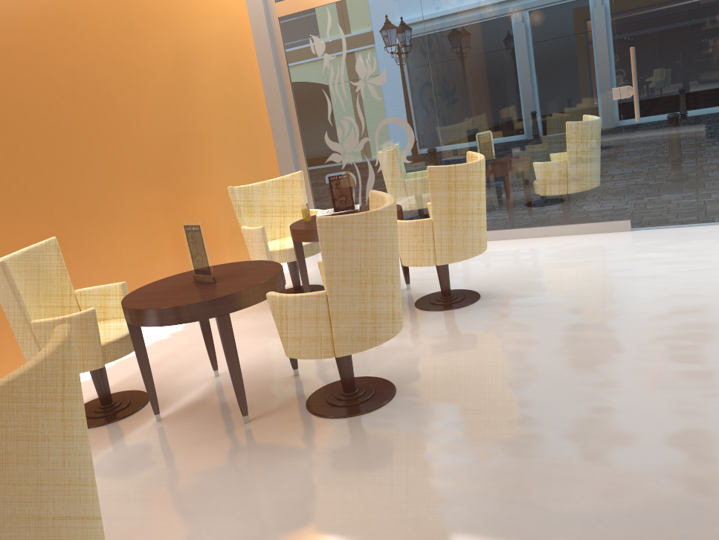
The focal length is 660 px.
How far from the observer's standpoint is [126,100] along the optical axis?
5293 millimetres

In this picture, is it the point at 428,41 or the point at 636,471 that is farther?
the point at 428,41

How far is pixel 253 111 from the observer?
681 centimetres

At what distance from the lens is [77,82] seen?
488cm

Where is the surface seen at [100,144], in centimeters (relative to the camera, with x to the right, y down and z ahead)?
(-199, -96, 503)

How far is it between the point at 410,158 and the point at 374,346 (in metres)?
3.80

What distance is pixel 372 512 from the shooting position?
2421mm

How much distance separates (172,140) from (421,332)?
2.94 m

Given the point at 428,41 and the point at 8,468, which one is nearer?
the point at 8,468

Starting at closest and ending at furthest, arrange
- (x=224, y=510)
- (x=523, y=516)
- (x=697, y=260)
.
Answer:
(x=523, y=516) < (x=224, y=510) < (x=697, y=260)

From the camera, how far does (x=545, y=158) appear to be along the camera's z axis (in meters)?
6.00

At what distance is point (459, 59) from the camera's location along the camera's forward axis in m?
6.08

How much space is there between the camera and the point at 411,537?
88.4 inches

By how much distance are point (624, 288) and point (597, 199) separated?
1.75m

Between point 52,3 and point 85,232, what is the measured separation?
5.42ft

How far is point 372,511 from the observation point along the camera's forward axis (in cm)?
243

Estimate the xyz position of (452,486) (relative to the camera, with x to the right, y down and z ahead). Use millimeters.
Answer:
(352, 818, 2500)

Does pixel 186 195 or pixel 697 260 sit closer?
pixel 697 260

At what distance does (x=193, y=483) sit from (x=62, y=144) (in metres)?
2.98

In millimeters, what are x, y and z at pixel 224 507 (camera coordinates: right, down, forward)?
(-539, 947, 2627)

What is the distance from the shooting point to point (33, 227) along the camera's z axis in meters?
4.50

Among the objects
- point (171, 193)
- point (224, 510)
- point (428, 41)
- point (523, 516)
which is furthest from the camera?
point (428, 41)

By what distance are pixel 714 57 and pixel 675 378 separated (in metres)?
3.38
